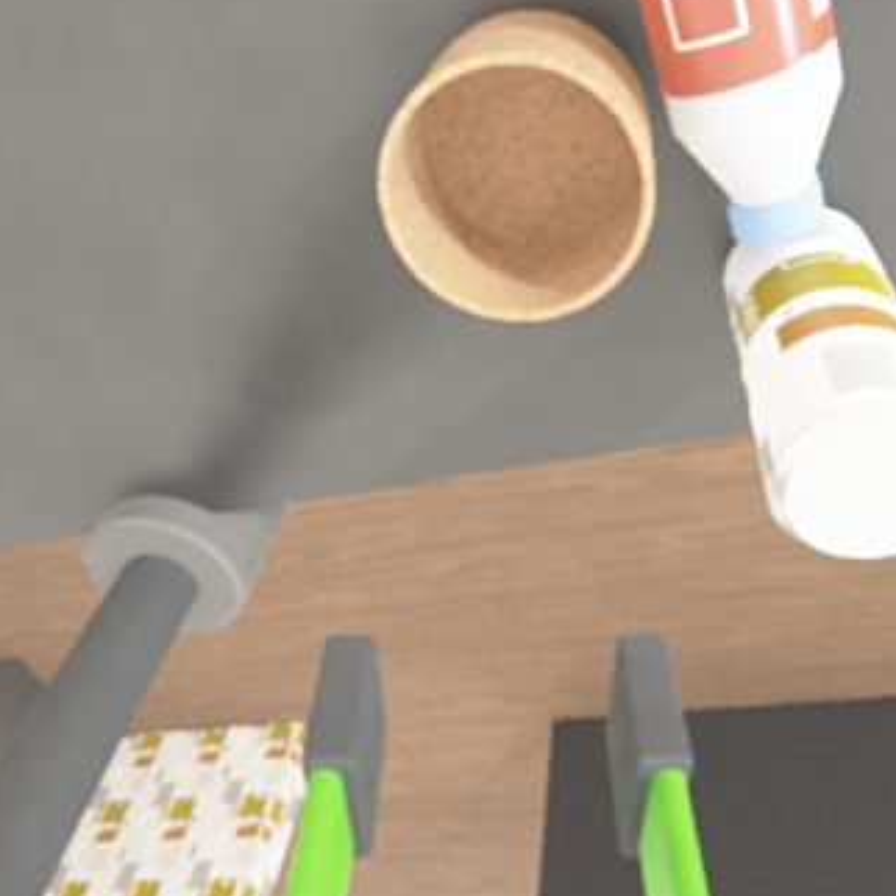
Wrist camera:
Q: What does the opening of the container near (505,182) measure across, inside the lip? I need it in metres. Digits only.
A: 0.08
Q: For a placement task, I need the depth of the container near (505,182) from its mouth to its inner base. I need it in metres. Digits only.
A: 0.06
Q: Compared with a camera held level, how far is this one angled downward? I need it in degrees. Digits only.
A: 50
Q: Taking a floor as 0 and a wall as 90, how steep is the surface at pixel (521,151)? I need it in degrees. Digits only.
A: 0
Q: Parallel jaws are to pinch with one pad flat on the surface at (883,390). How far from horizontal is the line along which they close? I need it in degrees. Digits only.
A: 1
